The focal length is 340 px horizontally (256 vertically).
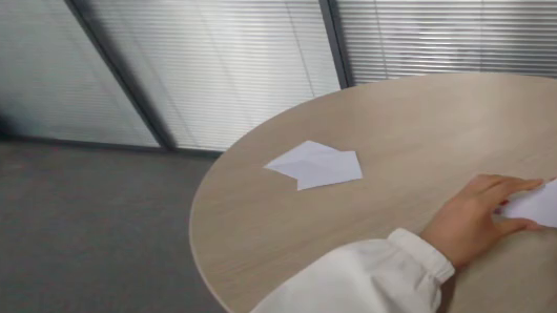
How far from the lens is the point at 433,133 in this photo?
565 mm

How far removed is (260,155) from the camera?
0.648 m

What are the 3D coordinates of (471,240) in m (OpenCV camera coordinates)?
(0.155, 0.105, 0.282)

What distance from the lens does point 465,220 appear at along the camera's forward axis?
0.929 feet

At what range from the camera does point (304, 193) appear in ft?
1.745

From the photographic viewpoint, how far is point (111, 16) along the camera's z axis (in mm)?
1873

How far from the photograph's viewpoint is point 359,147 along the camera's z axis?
58.9cm

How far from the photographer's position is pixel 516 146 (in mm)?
463

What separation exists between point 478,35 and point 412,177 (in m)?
2.161

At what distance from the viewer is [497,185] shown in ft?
0.953

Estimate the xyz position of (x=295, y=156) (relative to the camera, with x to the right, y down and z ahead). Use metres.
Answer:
(0.024, 0.001, 0.617)

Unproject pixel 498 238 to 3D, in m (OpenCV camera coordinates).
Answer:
(0.185, 0.109, 0.284)

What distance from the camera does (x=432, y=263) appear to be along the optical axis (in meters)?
0.286

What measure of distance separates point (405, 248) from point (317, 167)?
28.7 centimetres
